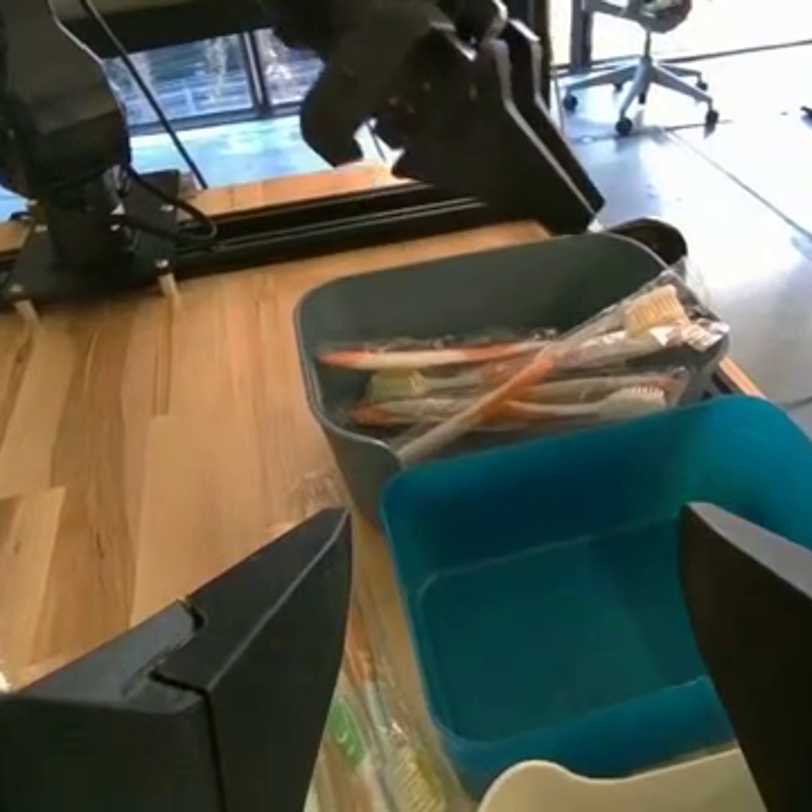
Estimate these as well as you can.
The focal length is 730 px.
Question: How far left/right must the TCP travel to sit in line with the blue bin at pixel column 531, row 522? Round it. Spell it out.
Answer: Two centimetres to the right.

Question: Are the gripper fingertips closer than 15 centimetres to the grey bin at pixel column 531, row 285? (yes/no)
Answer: No.

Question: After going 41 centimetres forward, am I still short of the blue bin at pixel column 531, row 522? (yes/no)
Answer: No.

